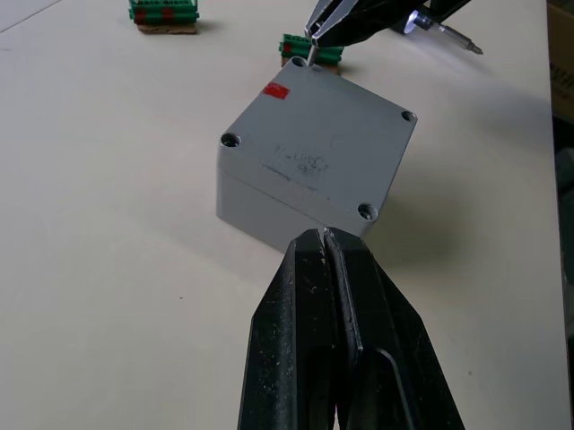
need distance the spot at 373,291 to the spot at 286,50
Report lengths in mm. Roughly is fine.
~237 millimetres
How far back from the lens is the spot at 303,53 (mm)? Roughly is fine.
~260 millimetres
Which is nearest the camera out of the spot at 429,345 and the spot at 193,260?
the spot at 429,345
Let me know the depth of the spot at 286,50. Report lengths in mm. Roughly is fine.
~260 millimetres
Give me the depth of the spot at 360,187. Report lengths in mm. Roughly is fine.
~146 millimetres
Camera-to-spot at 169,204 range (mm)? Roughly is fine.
~187 millimetres
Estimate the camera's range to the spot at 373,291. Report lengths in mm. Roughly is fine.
~67 millimetres
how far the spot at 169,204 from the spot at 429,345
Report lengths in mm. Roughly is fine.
~155 millimetres
